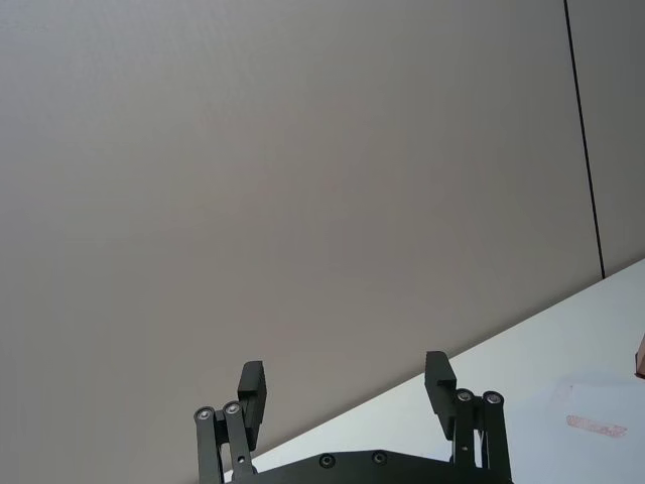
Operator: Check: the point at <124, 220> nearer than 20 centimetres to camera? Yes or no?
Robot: no
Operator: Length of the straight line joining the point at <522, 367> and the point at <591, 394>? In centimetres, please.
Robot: 6.4 centimetres
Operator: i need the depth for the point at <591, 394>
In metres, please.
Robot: 0.345 metres
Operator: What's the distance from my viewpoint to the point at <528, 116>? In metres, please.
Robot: 0.445 metres
